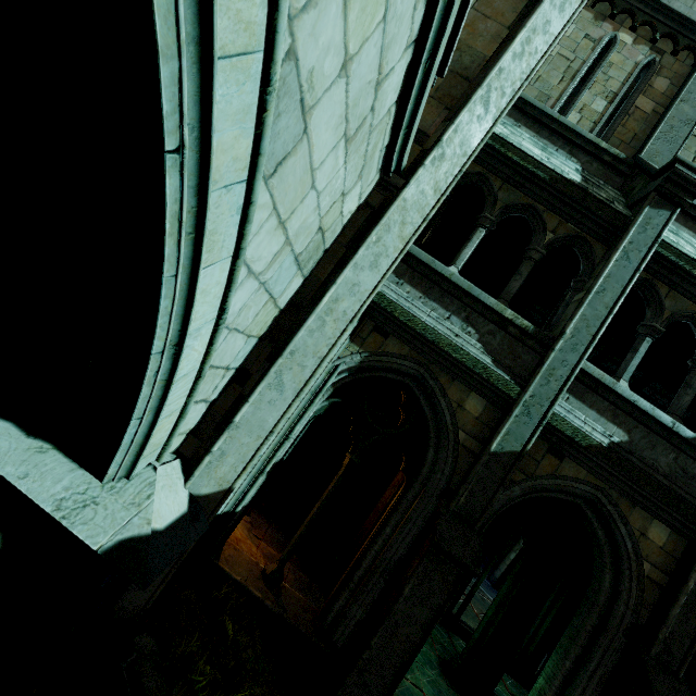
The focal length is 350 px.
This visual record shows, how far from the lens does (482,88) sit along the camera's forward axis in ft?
13.7

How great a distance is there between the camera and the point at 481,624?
774cm

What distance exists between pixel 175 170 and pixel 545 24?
5553 mm

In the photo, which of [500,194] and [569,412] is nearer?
[569,412]

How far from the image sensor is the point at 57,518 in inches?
105

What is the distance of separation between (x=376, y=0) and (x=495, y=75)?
3.14 m

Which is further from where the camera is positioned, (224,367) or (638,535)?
(638,535)

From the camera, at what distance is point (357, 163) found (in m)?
3.24

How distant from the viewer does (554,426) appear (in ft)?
16.6

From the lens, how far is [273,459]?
17.2 feet

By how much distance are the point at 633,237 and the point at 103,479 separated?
7.49 m

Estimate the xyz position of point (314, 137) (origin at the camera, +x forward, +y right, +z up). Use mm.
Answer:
(2301, -219, 1391)

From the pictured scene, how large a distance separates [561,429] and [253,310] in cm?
462

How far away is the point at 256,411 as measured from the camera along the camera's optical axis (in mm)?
3846

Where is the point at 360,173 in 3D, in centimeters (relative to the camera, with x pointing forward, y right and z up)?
(352, 13, 176)

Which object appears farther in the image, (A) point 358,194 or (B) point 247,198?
(A) point 358,194

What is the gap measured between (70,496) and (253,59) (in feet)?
10.9

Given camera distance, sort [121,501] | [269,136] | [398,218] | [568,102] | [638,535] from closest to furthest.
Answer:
1. [269,136]
2. [121,501]
3. [398,218]
4. [638,535]
5. [568,102]

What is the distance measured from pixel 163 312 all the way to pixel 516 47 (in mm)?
5246

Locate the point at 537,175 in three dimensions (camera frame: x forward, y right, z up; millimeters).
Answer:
(5641, 3076, 2794)

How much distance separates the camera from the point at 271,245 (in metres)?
2.73

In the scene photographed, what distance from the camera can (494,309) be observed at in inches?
210

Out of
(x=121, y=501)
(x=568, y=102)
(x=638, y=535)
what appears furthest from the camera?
(x=568, y=102)
